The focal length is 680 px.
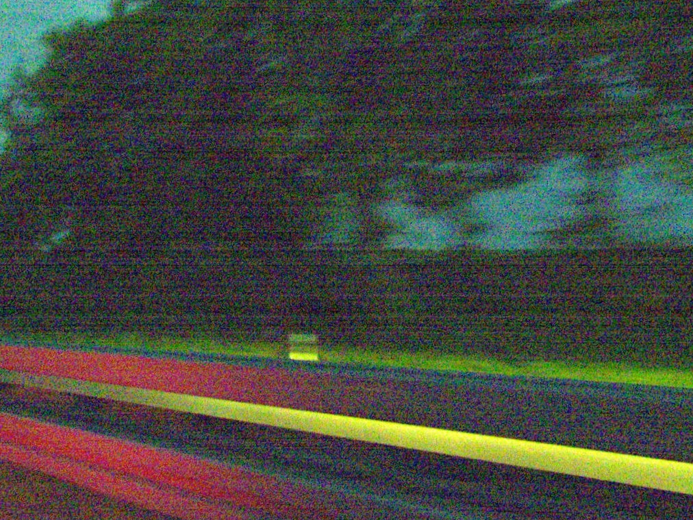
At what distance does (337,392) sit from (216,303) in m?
14.8

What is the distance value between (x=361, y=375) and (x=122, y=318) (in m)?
14.2

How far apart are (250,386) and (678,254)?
34.0 ft

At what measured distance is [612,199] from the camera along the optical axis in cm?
1739

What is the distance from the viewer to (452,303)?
19138 millimetres

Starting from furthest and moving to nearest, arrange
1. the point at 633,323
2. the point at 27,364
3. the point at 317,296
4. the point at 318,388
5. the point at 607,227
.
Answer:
the point at 317,296, the point at 27,364, the point at 607,227, the point at 633,323, the point at 318,388

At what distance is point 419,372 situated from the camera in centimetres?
1745

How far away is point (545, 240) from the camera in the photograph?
1777 centimetres

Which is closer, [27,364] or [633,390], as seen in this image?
[633,390]

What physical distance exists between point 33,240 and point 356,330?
79.8 ft

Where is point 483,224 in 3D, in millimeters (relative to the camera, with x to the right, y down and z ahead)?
(4097, -1019, 20735)

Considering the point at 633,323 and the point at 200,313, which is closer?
the point at 633,323

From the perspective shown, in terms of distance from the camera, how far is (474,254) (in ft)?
66.9

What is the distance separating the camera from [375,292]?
66.0 ft

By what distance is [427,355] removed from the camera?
18.1 meters

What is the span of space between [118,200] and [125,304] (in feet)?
14.9

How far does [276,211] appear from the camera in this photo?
75.6ft

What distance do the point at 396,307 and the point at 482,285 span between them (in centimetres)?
240

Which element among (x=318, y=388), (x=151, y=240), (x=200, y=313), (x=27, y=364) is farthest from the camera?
(x=151, y=240)

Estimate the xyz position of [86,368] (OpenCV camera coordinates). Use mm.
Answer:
(-6925, 2809, 17787)

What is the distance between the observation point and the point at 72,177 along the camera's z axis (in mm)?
24716

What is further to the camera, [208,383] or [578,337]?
[578,337]

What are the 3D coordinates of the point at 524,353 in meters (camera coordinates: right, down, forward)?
(4.26, 2.17, 16.51)
